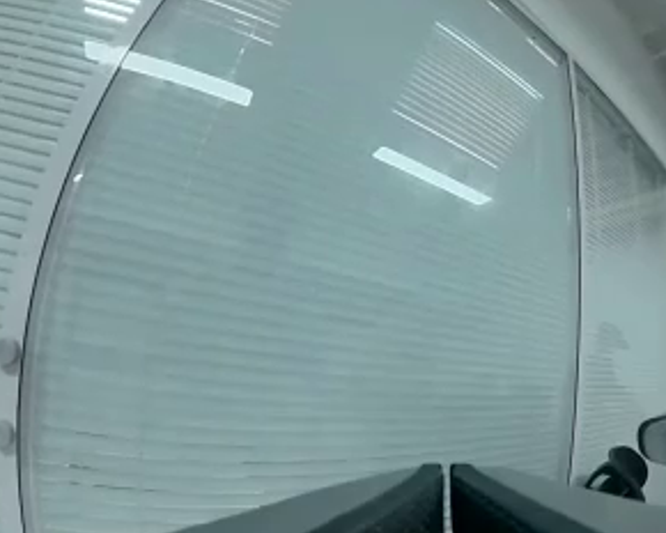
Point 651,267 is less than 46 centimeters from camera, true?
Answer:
no
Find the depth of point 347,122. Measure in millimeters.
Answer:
606 millimeters
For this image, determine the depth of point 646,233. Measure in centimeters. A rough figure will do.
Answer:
100 centimeters
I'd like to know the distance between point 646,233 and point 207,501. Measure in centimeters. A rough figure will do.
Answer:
158 centimeters
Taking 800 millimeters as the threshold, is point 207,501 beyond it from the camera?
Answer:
no
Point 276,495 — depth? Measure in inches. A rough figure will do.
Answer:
18 inches
